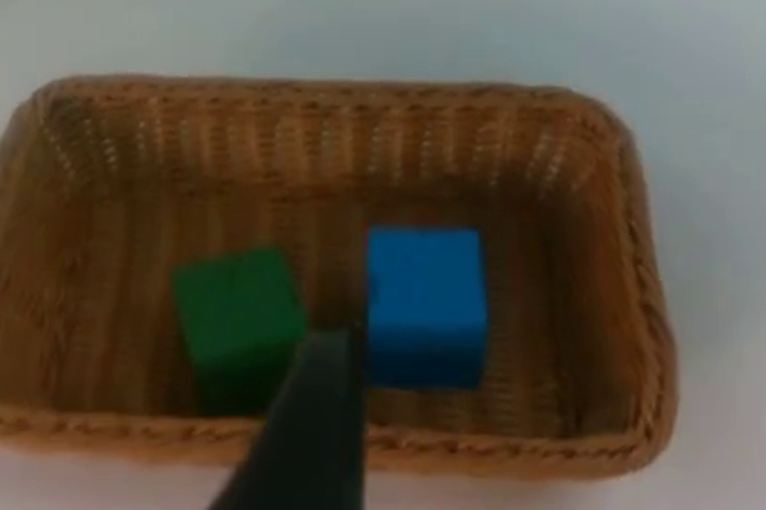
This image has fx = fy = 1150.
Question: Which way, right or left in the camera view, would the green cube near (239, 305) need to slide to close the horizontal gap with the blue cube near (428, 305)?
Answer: right

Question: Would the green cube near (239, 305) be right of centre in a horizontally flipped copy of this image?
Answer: yes

